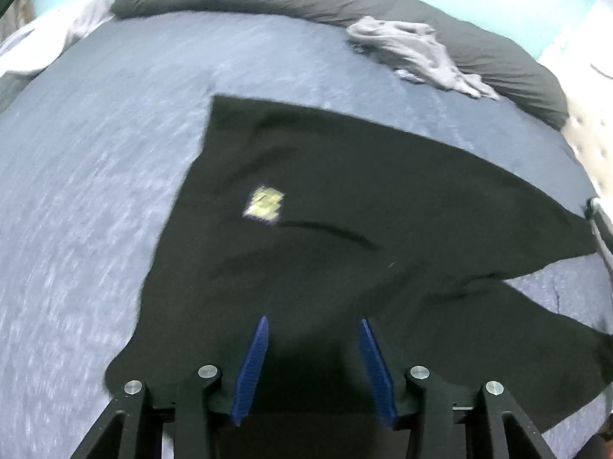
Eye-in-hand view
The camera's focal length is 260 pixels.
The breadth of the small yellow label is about 1 inch.
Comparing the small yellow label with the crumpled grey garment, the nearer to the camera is the small yellow label.
